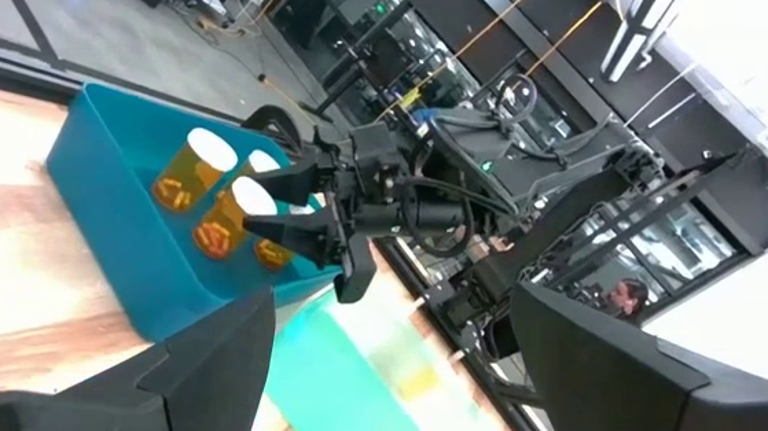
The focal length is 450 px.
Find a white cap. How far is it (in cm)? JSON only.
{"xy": [210, 147], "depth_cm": 39.4}
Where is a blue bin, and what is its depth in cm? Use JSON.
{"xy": [161, 291], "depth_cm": 27.6}
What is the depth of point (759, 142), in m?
3.281
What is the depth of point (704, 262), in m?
3.303
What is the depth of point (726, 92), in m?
3.335
